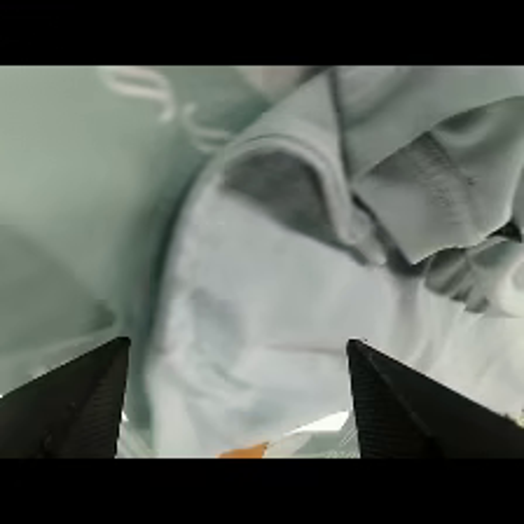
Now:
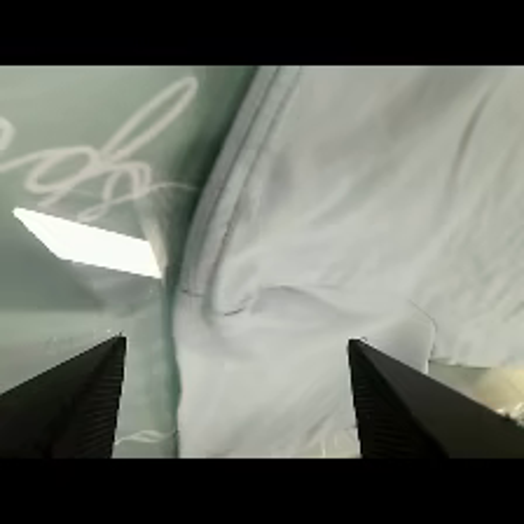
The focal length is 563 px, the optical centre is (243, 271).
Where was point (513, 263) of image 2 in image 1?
hidden
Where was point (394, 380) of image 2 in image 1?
on the gripper
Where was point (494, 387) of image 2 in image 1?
out of view
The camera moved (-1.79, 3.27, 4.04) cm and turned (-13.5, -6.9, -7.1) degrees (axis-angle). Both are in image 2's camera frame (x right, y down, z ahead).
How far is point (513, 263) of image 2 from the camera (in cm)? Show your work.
Match in image 1: hidden, so can't triangulate
Depth by eye ≈ 35.1 cm
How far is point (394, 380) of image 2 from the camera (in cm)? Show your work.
Match in image 1: it moves with the camera, so can't triangulate
Depth by eye ≈ 9.3 cm
